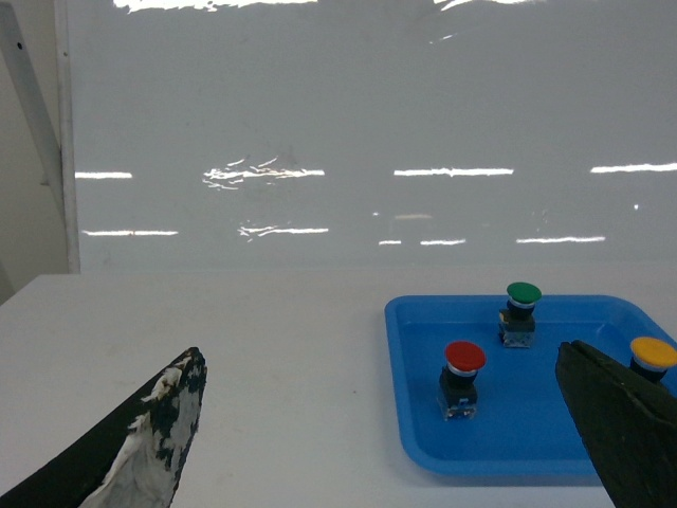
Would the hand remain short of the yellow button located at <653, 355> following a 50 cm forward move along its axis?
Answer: No
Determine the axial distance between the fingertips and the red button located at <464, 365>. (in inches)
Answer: 8.2
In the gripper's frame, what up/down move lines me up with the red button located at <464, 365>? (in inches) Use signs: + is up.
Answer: -8.3
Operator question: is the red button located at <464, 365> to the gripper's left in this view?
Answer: No
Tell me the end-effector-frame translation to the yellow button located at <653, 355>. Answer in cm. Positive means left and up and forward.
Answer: [-28.2, -21.2, 22.2]
